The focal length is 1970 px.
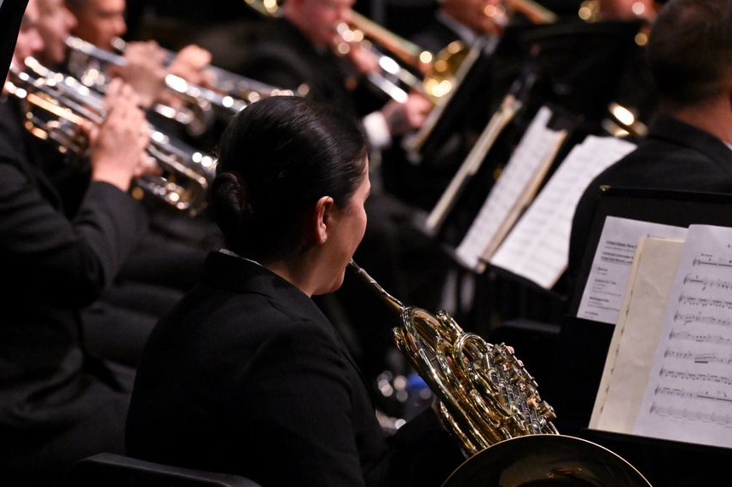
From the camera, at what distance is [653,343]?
3.43 m

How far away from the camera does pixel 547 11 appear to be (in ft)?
40.9

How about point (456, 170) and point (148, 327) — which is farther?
point (456, 170)

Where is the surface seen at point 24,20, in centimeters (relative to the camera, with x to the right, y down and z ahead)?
(-85, -56, 490)

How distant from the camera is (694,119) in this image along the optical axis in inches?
180

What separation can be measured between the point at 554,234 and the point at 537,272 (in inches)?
6.4

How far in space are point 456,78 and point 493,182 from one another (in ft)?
4.57

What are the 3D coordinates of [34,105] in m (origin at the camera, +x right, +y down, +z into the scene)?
(-0.87, -0.36, 5.16)

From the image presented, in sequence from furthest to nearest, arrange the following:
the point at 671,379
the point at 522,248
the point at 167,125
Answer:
the point at 167,125 > the point at 522,248 > the point at 671,379

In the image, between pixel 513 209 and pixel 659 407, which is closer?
pixel 659 407

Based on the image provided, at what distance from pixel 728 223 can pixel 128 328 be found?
2186 millimetres

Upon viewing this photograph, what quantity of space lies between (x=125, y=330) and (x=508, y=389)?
2.17m

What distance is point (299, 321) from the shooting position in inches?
108

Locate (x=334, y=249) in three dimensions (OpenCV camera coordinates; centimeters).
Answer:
(-5, 1, 306)

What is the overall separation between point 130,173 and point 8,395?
3.16 ft

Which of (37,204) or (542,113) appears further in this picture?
(542,113)

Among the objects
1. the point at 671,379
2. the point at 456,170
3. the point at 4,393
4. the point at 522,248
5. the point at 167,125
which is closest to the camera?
the point at 671,379

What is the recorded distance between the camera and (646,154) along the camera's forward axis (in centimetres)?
462

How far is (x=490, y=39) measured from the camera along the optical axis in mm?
7687

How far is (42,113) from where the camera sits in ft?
17.0

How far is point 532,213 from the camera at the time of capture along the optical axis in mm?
5404

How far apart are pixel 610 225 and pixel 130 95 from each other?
179 cm

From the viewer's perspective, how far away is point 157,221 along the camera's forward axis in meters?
7.32
